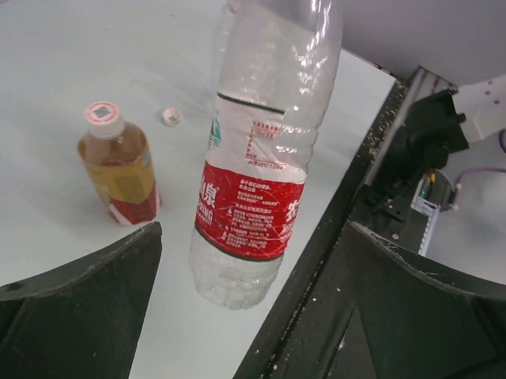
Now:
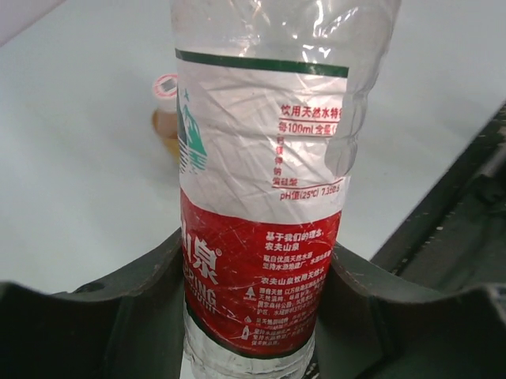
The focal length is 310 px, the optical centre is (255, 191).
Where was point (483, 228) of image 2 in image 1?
[373, 226]
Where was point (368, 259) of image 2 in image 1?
[293, 265]
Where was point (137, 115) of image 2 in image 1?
[41, 153]
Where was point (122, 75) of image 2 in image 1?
[17, 112]
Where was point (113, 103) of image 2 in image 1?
[8, 141]
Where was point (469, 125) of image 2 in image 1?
[348, 148]
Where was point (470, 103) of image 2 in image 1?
[346, 132]
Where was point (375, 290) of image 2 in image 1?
on the gripper
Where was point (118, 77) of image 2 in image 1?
[13, 115]
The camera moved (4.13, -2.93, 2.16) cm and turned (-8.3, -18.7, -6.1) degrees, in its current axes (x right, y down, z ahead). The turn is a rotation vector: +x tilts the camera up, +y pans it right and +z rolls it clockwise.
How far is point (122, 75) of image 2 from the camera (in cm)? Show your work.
In image 1: (17, 112)
Lens distortion: small
With the camera's turn undone = (17, 112) rotated by (8.3, 18.7, 6.1) degrees = (152, 62)
Shift in x = 152 − 122 = 30 px
Pixels from centre = 152 − 255 = -103 px
Depth = (focal length × move right − pixels from centre × move ahead) ÷ shift = (310 × 4.13 − (-103) × 2.16) ÷ 30 = (1280.3 − (-222.48)) ÷ 30 = 1502.78 ÷ 30 = 50.1 cm
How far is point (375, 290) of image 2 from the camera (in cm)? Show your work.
In image 1: it moves with the camera, so can't triangulate
Depth ≈ 7.0 cm
